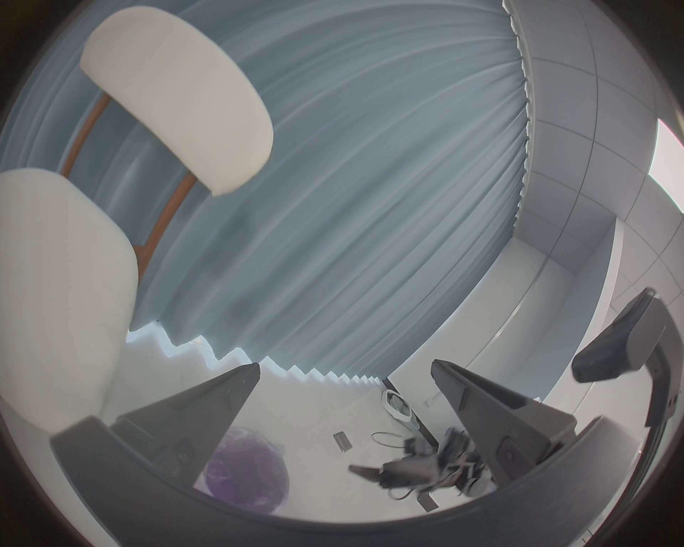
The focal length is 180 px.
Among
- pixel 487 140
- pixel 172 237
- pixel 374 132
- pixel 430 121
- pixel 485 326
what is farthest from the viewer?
pixel 485 326

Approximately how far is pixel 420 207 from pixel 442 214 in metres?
0.220

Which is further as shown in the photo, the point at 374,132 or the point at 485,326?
the point at 485,326

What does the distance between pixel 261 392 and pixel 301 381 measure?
359 mm

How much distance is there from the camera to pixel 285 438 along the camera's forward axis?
0.622m

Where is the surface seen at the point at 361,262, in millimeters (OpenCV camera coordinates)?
(89, -53, 793)

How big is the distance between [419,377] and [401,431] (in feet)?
2.432

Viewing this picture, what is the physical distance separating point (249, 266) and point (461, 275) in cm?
167.5

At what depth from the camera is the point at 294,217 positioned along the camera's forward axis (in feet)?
1.856

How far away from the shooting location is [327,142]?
47.8 centimetres

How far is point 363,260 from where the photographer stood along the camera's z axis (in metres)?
0.793

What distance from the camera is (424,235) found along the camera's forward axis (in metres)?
0.912

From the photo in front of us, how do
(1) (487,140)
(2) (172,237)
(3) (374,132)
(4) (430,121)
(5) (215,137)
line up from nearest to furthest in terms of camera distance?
(5) (215,137)
(2) (172,237)
(3) (374,132)
(4) (430,121)
(1) (487,140)

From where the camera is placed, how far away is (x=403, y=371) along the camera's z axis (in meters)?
2.124

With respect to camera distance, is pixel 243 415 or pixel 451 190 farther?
pixel 451 190

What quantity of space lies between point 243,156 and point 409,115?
621 mm

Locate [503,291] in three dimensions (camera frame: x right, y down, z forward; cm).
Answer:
(198.8, 20.8, 179.9)

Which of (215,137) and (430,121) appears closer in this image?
(215,137)

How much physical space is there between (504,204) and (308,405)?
2186 mm

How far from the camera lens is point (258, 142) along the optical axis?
252 millimetres

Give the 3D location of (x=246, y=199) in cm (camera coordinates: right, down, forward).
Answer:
(-28.5, -22.7, 49.9)

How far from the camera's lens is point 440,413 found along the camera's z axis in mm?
1645

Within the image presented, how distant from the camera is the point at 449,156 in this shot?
2.469ft
